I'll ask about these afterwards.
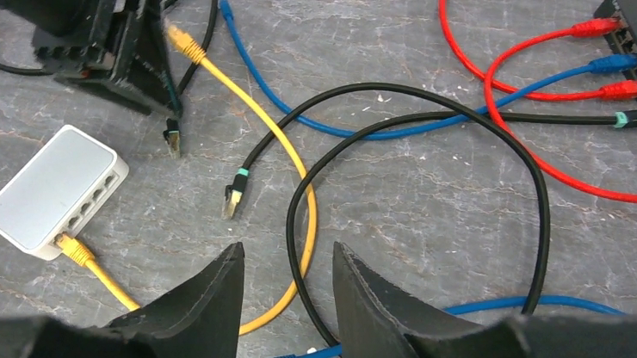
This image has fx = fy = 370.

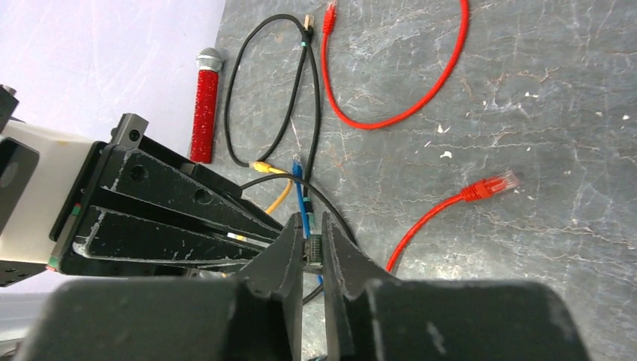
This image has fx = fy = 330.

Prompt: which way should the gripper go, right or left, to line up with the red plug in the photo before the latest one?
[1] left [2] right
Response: [2]

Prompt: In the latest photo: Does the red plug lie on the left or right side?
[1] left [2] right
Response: [2]

